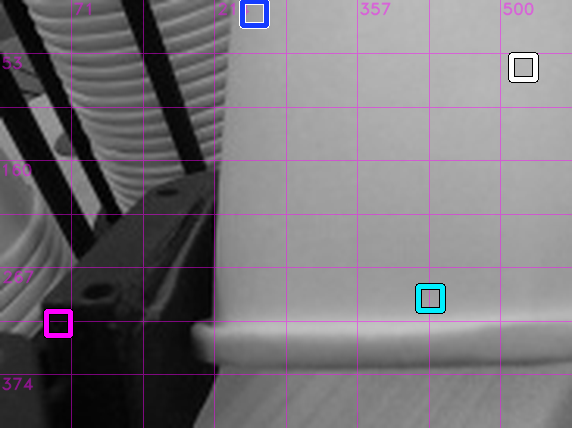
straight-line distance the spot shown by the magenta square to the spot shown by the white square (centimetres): 5
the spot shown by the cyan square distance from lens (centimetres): 6
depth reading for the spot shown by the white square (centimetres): 6
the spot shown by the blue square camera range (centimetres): 8
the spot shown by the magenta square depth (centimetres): 7
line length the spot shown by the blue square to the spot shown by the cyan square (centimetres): 4
